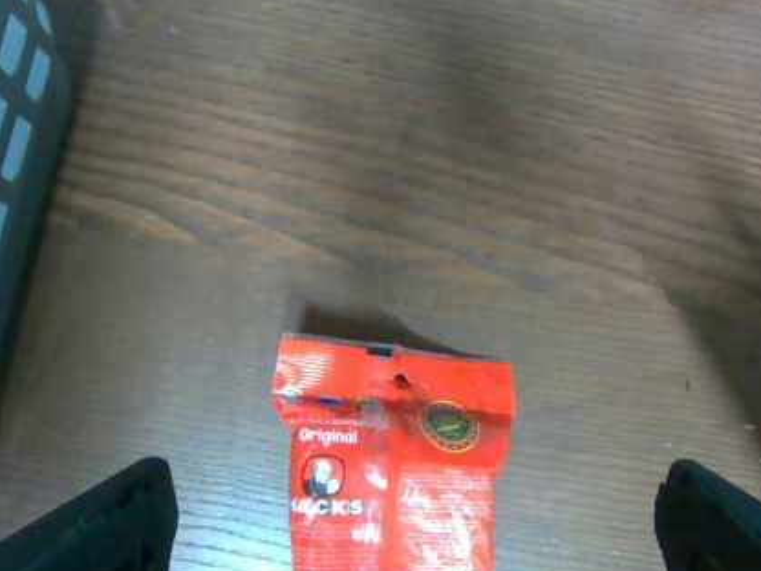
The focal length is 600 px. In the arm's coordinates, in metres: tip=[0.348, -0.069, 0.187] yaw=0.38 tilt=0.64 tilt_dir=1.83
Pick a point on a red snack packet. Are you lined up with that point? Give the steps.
Red snack packet: at (397, 412)
Going straight down, the gripper lands at: (372, 429)
Offset right in the image ≈ 0.011 m
Offset up in the image ≈ 0.006 m
Image right, in the arm's axes = (cos(yaw), sin(yaw)) = (cos(0.38), sin(0.38)) = (0.929, 0.371)
Image up, in the arm's axes = (-sin(yaw), cos(yaw)) = (-0.371, 0.929)
Move = offset right × image right + offset up × image up = 0.011 × (0.929, 0.371) + 0.006 × (-0.371, 0.929) = (0.008, 0.010) m
New position = tip + move = (0.348, -0.069) + (0.008, 0.010) = (0.356, -0.059) m
Distance to move = √(0.008² + 0.010²) = 0.013 m
Lined up (within 0.02 m)? 0.013 < 0.02, so yes
